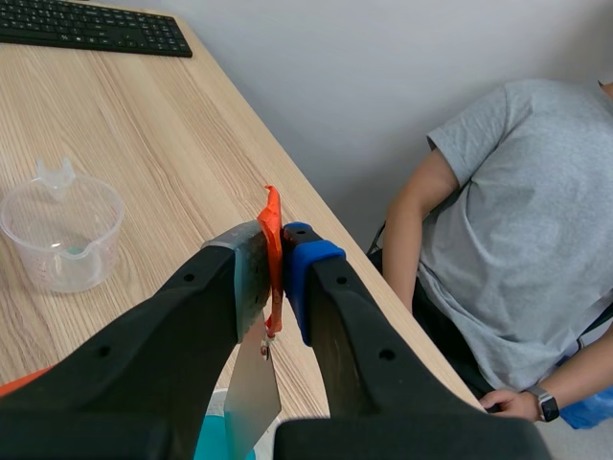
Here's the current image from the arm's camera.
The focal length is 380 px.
depth from camera for the point at x=549, y=104
1) 58 inches
2) 27 inches

2

I want to know how far the point at x=169, y=75 is from the camera.
1) 25 inches
2) 38 inches

1

Give the depth of the point at x=593, y=71 relative to the camera.
1) 124 inches
2) 62 inches
3) 31 inches

3

The point at x=321, y=158 is how far from the camera?
1) 40 inches
2) 12 inches
3) 22 inches

1

